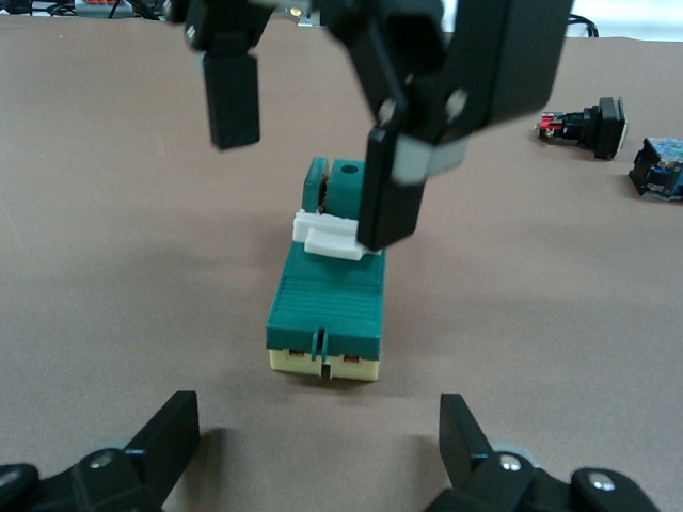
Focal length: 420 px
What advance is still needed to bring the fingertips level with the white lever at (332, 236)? Approx. 0.8 centimeters
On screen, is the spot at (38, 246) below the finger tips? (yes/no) No
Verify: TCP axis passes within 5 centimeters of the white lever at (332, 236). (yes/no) No
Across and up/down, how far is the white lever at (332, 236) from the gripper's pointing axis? 0.5 centimeters to the right; 7.2 centimeters up
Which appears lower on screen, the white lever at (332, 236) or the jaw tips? The jaw tips
